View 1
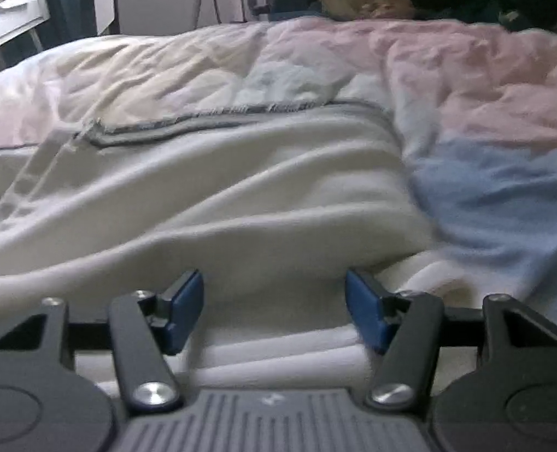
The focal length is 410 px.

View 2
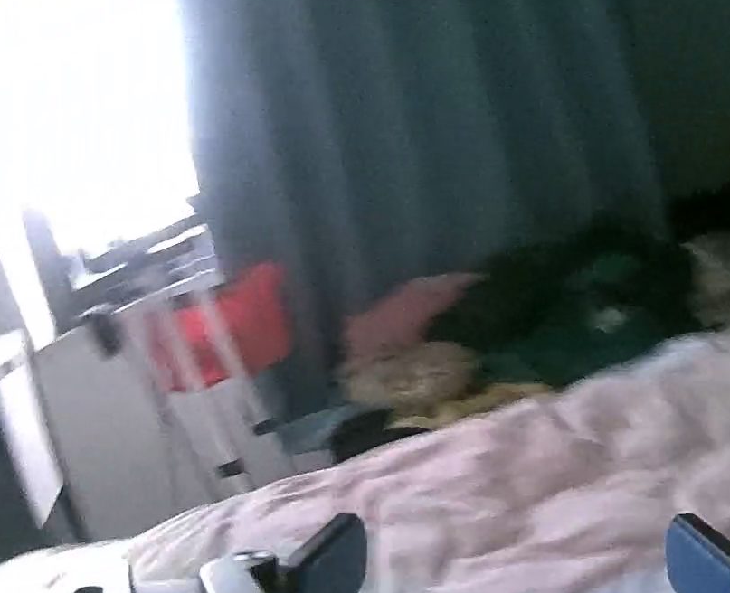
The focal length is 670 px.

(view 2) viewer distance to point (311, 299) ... 1614 mm.
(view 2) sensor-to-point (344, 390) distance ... 1482 mm.
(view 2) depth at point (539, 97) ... 1530 mm.
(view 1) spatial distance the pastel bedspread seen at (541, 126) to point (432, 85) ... 121 mm.
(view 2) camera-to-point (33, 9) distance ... 1750 mm.
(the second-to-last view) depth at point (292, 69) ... 426 mm.
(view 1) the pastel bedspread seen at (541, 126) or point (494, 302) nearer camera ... Point (494, 302).
